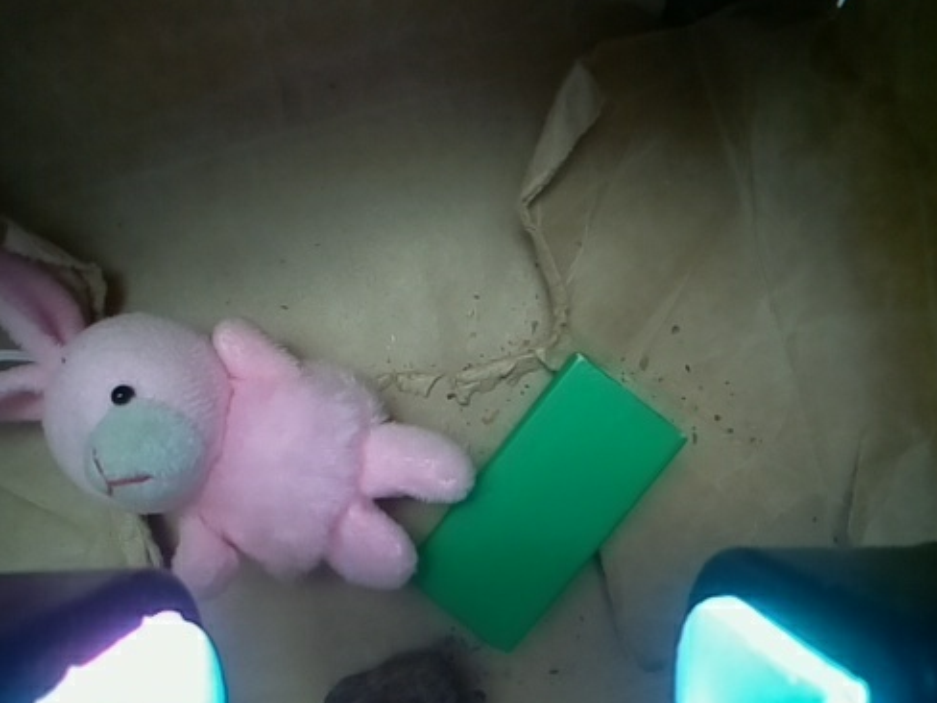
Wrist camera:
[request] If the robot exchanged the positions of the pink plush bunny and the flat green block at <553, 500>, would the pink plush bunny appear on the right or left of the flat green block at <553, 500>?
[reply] right
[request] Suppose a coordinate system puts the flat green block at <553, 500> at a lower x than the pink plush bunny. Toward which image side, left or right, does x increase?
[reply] left
